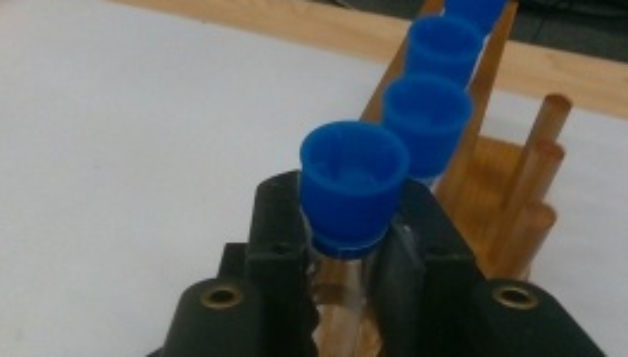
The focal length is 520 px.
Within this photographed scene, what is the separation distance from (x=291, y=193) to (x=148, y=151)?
0.20 m

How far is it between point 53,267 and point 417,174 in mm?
194

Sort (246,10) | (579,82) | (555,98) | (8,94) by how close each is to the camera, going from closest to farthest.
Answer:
1. (555,98)
2. (8,94)
3. (579,82)
4. (246,10)

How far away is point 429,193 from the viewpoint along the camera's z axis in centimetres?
9.7

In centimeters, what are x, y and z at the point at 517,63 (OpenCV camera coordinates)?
(14.3, -8.1, 37.3)

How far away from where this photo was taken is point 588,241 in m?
0.23

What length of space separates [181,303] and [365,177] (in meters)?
0.04

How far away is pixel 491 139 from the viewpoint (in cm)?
25.7

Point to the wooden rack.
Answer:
(498, 179)

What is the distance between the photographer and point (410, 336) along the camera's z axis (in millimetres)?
79

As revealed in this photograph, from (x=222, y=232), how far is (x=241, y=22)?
238 millimetres

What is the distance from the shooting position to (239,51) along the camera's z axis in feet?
1.15

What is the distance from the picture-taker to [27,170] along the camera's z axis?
0.872 feet

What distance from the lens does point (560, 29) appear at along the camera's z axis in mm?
1612

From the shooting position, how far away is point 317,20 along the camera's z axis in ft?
1.38

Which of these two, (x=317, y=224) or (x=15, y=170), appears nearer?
(x=317, y=224)

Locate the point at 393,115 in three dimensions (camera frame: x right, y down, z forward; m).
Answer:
(0.012, -0.009, 0.079)

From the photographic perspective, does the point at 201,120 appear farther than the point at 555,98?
Yes
